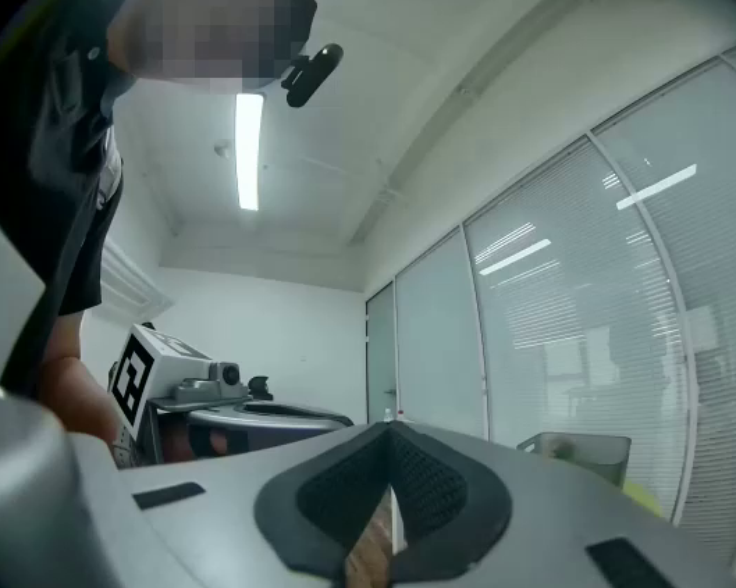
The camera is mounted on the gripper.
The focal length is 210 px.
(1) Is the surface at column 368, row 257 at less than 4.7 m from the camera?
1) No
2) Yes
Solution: 2
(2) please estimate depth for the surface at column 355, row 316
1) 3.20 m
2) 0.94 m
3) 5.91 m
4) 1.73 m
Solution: 1
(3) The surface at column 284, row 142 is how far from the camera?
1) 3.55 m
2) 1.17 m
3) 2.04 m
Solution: 3
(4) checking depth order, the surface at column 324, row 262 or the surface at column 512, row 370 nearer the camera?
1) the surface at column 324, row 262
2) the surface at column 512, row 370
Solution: 2
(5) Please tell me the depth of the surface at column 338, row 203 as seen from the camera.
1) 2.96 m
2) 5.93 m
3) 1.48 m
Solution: 1
